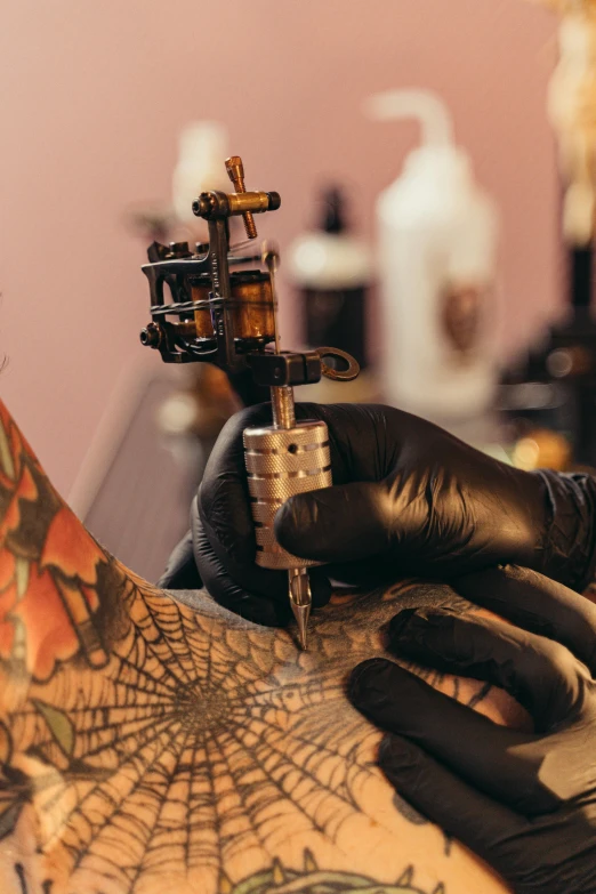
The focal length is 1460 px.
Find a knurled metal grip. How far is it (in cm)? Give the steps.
Position in the image: (283, 480)
Opposite edges: (267, 568), (295, 426)
Size in pixels = √((295 - 267)² + (568 - 426)²) = 145 px
Physical size ≈ 5.1 cm
Depth = focal length × physical size / size in pixels = 1460 × 5.1 / 145 = 51.4 cm
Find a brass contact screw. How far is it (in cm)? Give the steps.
Position in the image: (241, 188)
Opposite edges: (232, 155), (252, 238)
Size in pixels = √((252 - 232)² + (238 - 155)²) = 85 px
Physical size ≈ 3.0 cm
Depth = focal length × physical size / size in pixels = 1460 × 3.0 / 85 = 51.5 cm
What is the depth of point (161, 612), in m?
0.53
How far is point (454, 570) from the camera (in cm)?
56.9
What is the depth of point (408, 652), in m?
0.54
